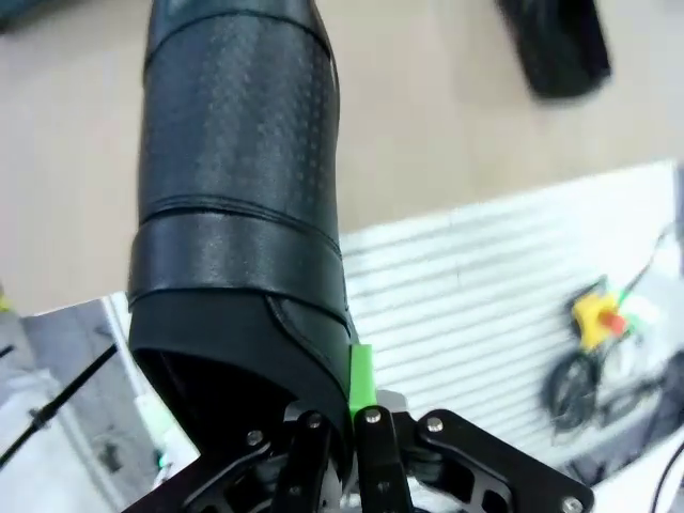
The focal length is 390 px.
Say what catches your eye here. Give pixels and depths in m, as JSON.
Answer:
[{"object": "held shoe", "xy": [241, 204], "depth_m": 0.104}]

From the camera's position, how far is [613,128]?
0.398 meters

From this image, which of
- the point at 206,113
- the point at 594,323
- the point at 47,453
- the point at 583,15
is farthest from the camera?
the point at 47,453

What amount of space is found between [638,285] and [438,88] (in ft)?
1.795

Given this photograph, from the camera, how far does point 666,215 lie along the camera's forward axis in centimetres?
59.0

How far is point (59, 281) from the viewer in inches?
14.10

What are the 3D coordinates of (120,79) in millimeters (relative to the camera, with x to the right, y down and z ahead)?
(-232, -189, 322)

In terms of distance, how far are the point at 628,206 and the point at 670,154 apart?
0.558ft

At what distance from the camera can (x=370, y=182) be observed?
1.245 ft

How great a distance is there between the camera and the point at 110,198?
349 mm

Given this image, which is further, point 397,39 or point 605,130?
point 605,130

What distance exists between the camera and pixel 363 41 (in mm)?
345

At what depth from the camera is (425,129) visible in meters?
0.373

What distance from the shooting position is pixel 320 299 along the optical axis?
0.114 m

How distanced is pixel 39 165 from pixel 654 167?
980 millimetres

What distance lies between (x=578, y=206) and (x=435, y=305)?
29.8 cm

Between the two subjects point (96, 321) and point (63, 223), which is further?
point (96, 321)

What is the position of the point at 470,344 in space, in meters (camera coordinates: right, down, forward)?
(0.202, 0.131, 0.590)
